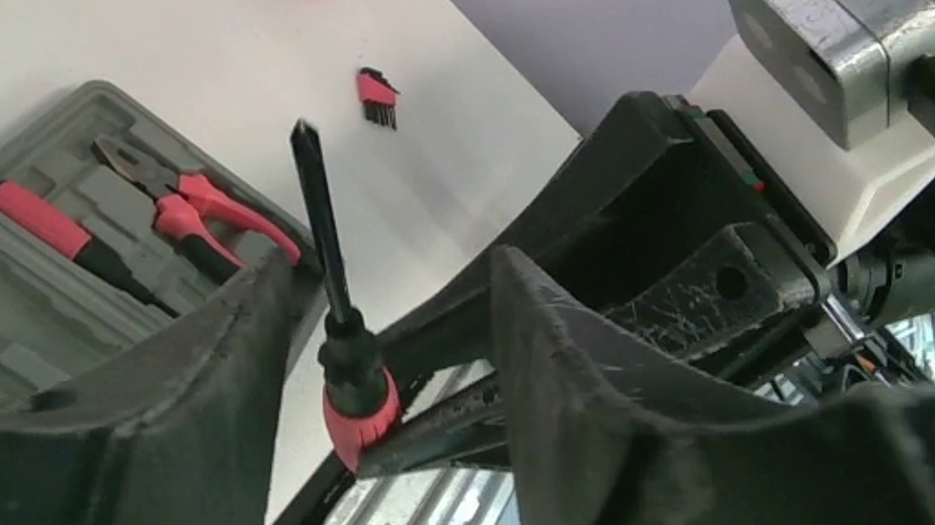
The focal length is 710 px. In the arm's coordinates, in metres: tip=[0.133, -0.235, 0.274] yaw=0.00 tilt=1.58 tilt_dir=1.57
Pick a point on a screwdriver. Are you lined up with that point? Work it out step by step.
Screwdriver: at (13, 199)
Going straight down, the gripper lands at: (338, 312)
Offset right in the picture ≈ -0.081 m
Offset up in the picture ≈ 0.147 m
Picture right, in the arm's axes = (cos(yaw), sin(yaw)) = (cos(0.00), sin(0.00)) = (1.000, 0.000)
Picture up, in the arm's axes = (-sin(yaw), cos(yaw)) = (0.000, 1.000)
Move = offset right × picture right + offset up × picture up = -0.081 × (1.000, 0.000) + 0.147 × (0.000, 1.000) = (-0.081, 0.147) m
Goal = tip + move = (0.133, -0.235) + (-0.081, 0.147) = (0.052, -0.088) m
Distance to move = √((-0.081)² + 0.147²) = 0.168 m
Lined up (within 0.02 m)? 0.168 ≥ 0.02, so no
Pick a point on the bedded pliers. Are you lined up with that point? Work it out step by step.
Bedded pliers: at (186, 199)
Going straight down, the gripper lands at: (338, 312)
Offset right in the picture ≈ 0.007 m (measured parallel to the ground, though from here the point appears left of the landing spot)
Offset up in the picture ≈ 0.189 m
Picture right, in the arm's axes = (cos(yaw), sin(yaw)) = (cos(0.00), sin(0.00)) = (1.000, 0.000)
Picture up, in the arm's axes = (-sin(yaw), cos(yaw)) = (0.000, 1.000)
Move = offset right × picture right + offset up × picture up = 0.007 × (1.000, 0.000) + 0.189 × (0.000, 1.000) = (0.007, 0.189) m
Goal = tip + move = (0.133, -0.235) + (0.007, 0.189) = (0.140, -0.046) m
Distance to move = √(0.007² + 0.189²) = 0.189 m
Lined up (within 0.02 m)? 0.189 ≥ 0.02, so no
